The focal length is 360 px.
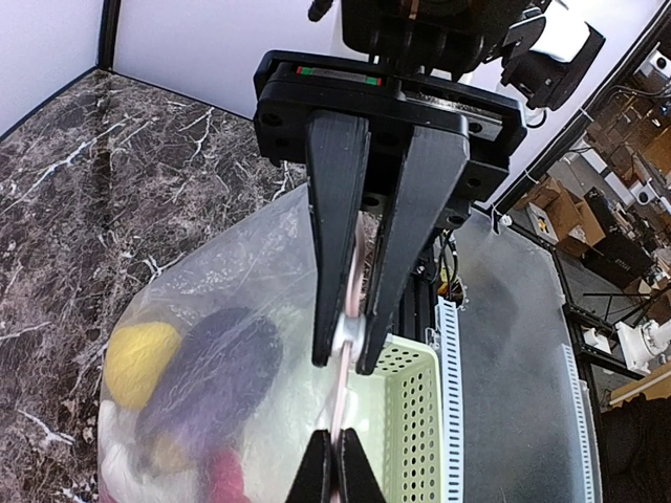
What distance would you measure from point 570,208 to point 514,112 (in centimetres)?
348.0

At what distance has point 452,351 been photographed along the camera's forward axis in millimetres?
527

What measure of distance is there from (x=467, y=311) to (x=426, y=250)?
0.433 ft

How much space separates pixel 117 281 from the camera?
0.381 meters

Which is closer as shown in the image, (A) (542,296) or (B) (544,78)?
(B) (544,78)

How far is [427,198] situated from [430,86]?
0.045m

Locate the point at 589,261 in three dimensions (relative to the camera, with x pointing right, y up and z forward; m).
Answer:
(2.554, -0.084, 2.855)

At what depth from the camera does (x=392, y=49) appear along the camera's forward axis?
84mm

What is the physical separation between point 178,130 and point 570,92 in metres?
0.614

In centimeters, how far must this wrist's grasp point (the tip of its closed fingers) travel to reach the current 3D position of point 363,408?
35.0

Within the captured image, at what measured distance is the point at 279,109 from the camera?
0.114 metres

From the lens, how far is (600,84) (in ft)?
1.777

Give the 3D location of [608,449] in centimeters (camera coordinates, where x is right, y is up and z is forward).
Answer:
(67.4, -46.9, 58.4)

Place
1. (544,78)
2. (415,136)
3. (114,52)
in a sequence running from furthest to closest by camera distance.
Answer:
(114,52) → (544,78) → (415,136)

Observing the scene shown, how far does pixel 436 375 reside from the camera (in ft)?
1.274

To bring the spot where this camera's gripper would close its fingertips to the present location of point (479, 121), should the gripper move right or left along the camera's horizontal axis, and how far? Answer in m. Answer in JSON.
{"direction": "right", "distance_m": 0.053}

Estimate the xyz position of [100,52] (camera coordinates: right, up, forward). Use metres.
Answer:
(-0.510, 0.449, 0.610)

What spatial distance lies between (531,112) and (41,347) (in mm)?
642

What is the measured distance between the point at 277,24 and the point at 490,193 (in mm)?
620

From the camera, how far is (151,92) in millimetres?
615

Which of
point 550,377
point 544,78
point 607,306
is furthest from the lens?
point 607,306

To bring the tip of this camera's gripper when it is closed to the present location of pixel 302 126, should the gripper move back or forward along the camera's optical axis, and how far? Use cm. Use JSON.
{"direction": "forward", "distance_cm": 2.8}

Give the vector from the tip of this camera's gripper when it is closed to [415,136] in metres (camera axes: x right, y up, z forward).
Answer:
(0.025, 0.090, 0.015)

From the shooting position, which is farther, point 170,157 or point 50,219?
point 170,157

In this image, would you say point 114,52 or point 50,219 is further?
point 114,52

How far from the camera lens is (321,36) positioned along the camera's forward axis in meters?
0.591

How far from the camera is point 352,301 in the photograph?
0.378ft
